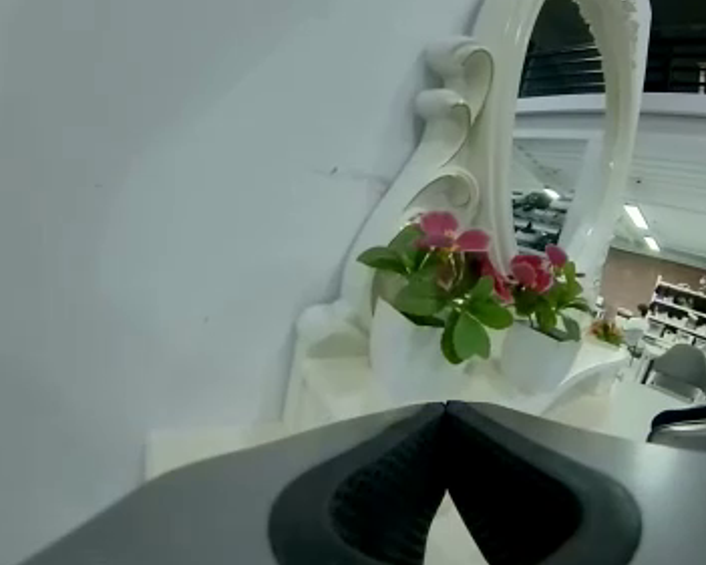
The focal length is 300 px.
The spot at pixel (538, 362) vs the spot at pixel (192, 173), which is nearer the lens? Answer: spot at pixel (192, 173)
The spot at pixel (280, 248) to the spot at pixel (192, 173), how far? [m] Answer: 0.087
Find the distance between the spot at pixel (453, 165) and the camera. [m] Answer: 0.260
